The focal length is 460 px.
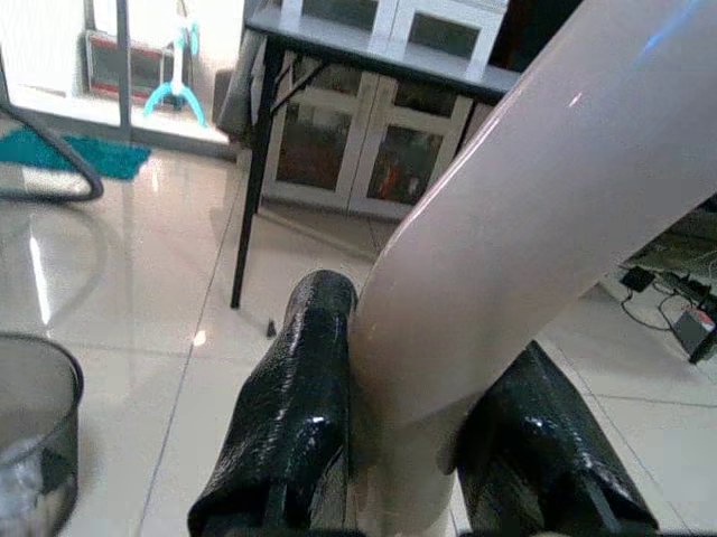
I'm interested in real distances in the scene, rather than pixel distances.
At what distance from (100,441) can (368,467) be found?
2.925ft

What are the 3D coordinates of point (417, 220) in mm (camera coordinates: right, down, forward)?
(7, -6, 58)

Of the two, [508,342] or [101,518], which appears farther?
[101,518]

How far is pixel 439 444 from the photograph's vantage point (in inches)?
2.63

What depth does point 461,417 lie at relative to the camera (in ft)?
0.21

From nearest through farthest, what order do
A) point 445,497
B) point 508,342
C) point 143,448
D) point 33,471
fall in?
point 508,342 < point 445,497 < point 33,471 < point 143,448

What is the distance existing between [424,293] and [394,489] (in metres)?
0.04

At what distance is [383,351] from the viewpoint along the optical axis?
0.06m

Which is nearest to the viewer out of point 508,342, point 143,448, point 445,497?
point 508,342

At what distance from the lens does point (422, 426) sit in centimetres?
6.4

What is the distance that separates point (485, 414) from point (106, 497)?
0.86 meters

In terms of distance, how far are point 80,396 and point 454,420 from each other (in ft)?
2.22

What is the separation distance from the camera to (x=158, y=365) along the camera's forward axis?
3.074 ft

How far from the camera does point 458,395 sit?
2.41 inches

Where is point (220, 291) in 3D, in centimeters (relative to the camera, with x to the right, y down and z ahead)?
(-35.5, 6.8, 115.9)

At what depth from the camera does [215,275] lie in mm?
1206

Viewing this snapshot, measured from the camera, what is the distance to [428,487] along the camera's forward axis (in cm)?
7.5

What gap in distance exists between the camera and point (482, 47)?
1.35 meters

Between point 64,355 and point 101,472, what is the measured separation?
23.6 centimetres

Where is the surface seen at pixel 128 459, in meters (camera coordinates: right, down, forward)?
(-0.395, 0.332, 0.778)

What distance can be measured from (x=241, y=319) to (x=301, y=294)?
3.498 ft

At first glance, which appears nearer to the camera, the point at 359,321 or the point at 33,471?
the point at 359,321

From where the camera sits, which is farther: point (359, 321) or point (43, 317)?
point (43, 317)
